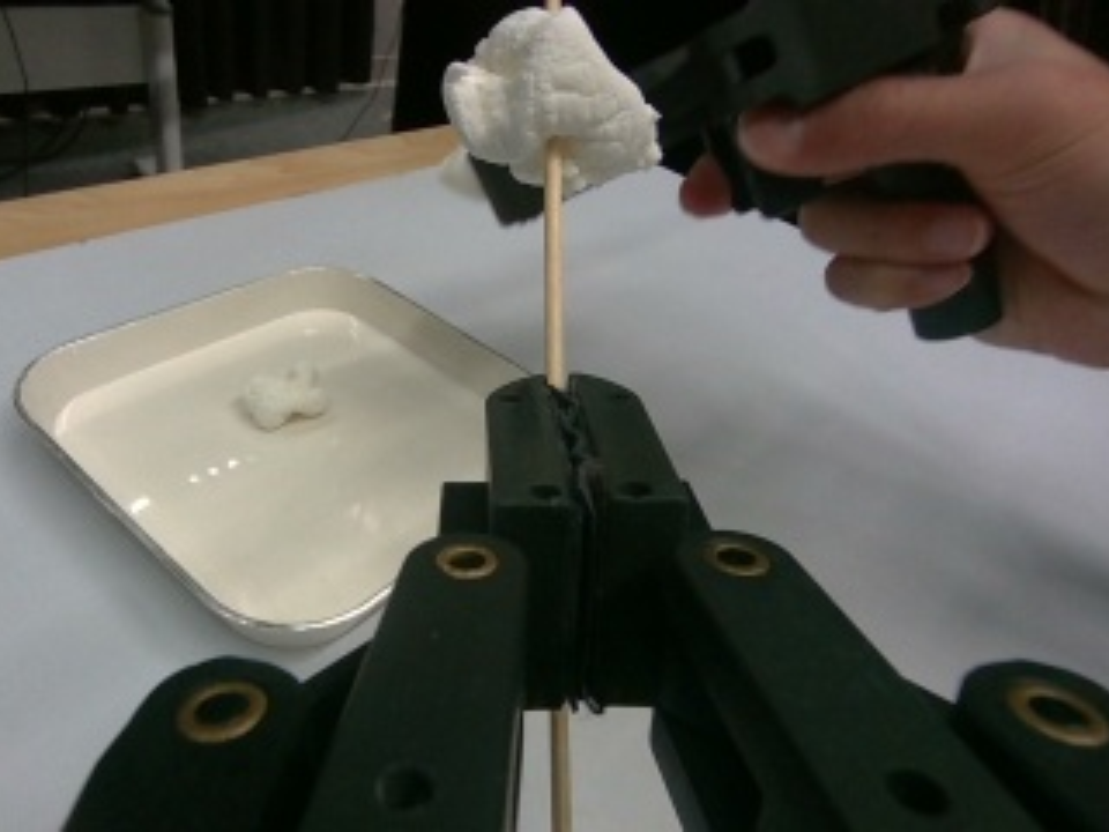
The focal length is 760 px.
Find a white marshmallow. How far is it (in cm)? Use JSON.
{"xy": [538, 88], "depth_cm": 14.4}
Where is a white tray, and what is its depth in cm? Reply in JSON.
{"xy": [282, 514], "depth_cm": 24.0}
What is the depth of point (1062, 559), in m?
0.289
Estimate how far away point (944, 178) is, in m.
0.198
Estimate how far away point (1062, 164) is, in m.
0.175
